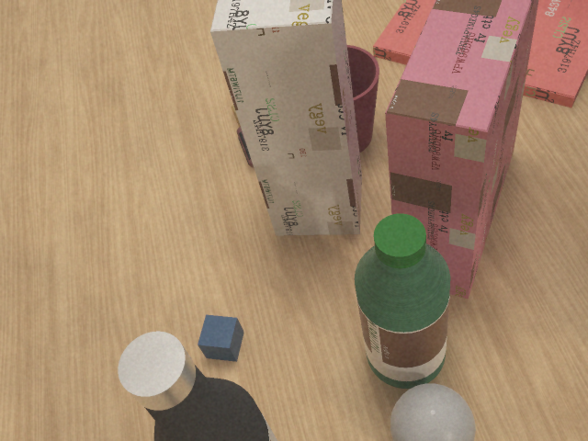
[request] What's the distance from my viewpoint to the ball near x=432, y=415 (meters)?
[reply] 0.433 meters
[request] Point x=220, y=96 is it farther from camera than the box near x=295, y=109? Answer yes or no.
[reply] yes
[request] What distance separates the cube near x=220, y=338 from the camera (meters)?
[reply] 0.523 meters
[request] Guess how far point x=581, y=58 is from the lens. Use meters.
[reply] 0.648 meters
